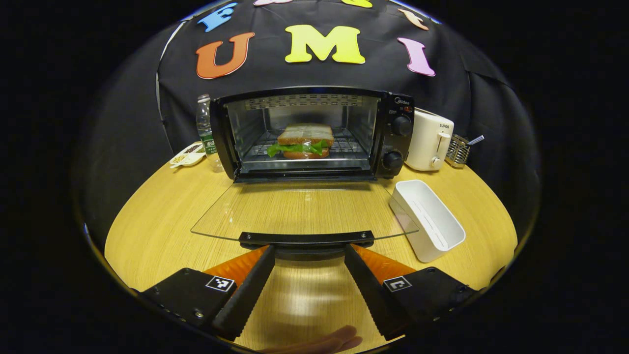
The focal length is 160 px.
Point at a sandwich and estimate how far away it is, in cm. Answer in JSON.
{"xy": [306, 138], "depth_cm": 26.5}
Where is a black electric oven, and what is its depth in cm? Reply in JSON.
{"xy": [365, 114], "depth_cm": 26.9}
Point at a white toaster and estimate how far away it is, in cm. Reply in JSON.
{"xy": [433, 128], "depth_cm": 24.8}
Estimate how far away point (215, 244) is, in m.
0.190
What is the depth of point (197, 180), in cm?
32.9
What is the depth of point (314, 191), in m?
0.292
